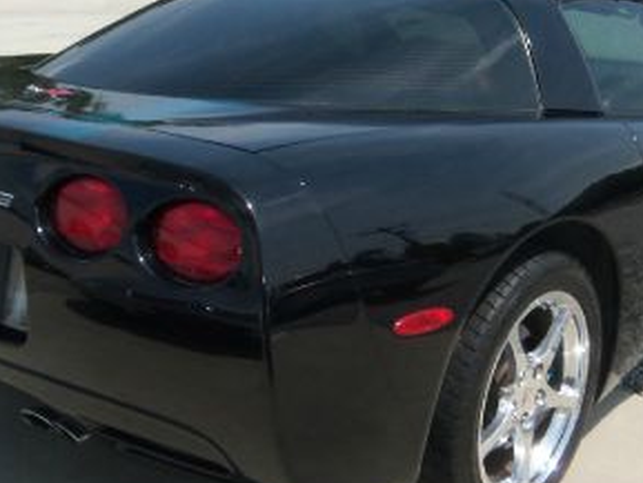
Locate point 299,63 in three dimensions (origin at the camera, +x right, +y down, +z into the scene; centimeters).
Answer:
(-6, -45, 306)

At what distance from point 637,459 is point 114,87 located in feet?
5.84

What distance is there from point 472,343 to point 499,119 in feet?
2.06

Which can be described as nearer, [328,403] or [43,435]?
[328,403]

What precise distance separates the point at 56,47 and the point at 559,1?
9009 millimetres

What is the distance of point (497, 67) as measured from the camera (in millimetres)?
3133

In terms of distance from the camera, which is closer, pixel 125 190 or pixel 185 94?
pixel 125 190

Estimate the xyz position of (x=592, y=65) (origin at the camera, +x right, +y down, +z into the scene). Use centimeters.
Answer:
(75, -49, 338)

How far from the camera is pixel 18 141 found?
8.38 feet

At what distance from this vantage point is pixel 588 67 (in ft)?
10.9

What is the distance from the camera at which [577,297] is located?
301 cm

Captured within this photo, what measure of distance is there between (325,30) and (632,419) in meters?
1.54

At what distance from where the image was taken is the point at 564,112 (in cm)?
316

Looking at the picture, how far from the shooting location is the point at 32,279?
250cm

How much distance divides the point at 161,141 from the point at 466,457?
0.97 meters

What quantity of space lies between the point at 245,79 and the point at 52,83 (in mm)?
533

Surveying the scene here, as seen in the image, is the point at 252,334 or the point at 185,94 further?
the point at 185,94

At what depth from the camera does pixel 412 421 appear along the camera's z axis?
2.54m

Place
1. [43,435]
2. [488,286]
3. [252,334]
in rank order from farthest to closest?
[43,435], [488,286], [252,334]

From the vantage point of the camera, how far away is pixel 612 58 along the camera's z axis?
3515 millimetres

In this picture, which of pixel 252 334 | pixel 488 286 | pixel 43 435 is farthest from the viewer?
pixel 43 435

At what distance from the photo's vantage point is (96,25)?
1376 centimetres

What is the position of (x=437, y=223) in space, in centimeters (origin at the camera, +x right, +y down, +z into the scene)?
(24, -4, 255)
